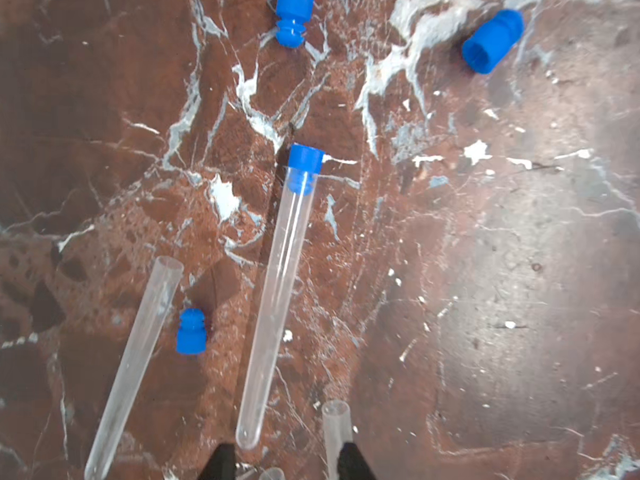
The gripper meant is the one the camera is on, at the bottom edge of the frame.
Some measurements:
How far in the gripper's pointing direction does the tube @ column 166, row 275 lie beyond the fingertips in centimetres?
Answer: 10.5 cm
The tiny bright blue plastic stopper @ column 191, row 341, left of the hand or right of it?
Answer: left
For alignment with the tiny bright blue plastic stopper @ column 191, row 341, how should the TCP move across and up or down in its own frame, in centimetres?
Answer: left 5.1 cm, down 3.5 cm
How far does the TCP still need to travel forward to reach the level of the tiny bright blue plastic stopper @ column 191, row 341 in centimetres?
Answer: 8.9 cm
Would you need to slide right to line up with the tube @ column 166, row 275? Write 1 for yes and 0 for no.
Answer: 0
